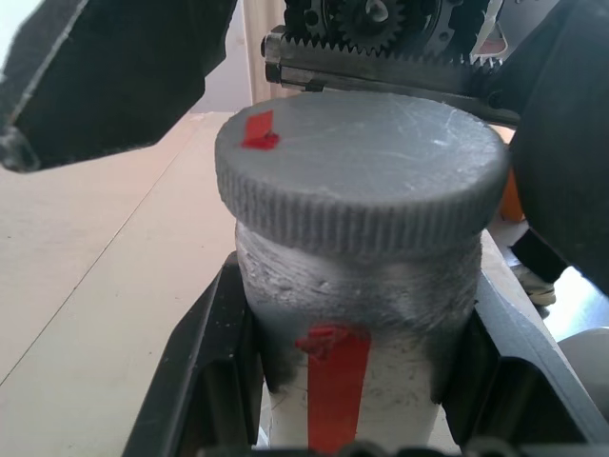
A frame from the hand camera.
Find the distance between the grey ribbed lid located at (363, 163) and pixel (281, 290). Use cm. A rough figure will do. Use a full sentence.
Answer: Going straight from the grey ribbed lid located at (363, 163) to pixel (281, 290) covers 2 centimetres.
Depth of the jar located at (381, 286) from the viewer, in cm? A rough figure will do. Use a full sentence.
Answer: The distance between the lens and the jar located at (381, 286) is 5 centimetres.
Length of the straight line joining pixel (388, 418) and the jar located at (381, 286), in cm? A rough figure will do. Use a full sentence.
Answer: The direct distance between pixel (388, 418) and the jar located at (381, 286) works out to 3 centimetres.
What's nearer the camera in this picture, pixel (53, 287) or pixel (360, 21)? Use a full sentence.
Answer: Comparing pixel (53, 287) with pixel (360, 21), the nearer to the camera is pixel (360, 21).
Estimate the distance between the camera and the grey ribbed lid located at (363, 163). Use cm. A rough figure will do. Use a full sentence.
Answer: The distance between the camera and the grey ribbed lid located at (363, 163) comes out to 6 centimetres.
